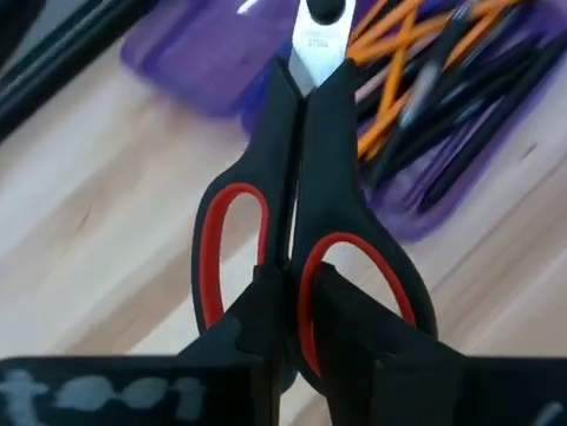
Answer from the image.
Q1. How far from the camera would you say the scissors @ column 299, row 201 is? Roughly is fine.
A1. roughly 10 centimetres

Q2. How much farther away does pixel column 162, row 271 sit than pixel column 345, row 197? Roughly is fine.
A2. roughly 16 centimetres

Q3. I'd like the distance from the camera to pixel column 331, row 323. Roughly is fine.
A3. roughly 8 centimetres

Q4. Pixel column 471, row 62 or pixel column 360, row 231: which one is farther away from the camera?
A4. pixel column 471, row 62

Q5. Please compute the straight-line distance between the scissors @ column 299, row 201 and pixel column 360, row 314. Roughly is fine.
A5. roughly 3 centimetres

